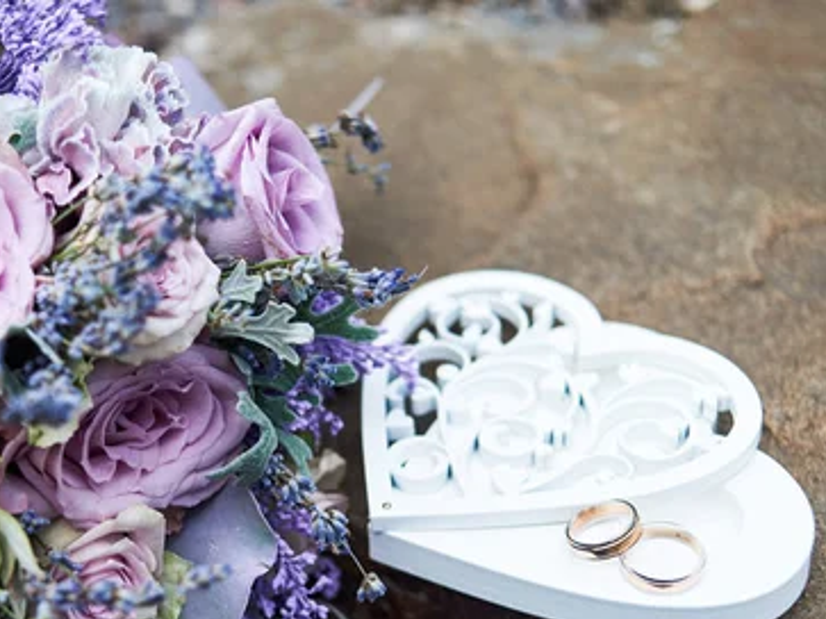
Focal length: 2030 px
Question: Give an estimate of the distance between the lavender sprig at (x=110, y=281) and the pair of gold rings at (x=629, y=542).
Answer: About 148 mm

Question: Estimate the camera's range to point (x=67, y=535).
Answer: About 461 mm

Question: I'd like the distance from the camera to the heart-shaped box at (x=567, y=454).
Answer: About 525 mm

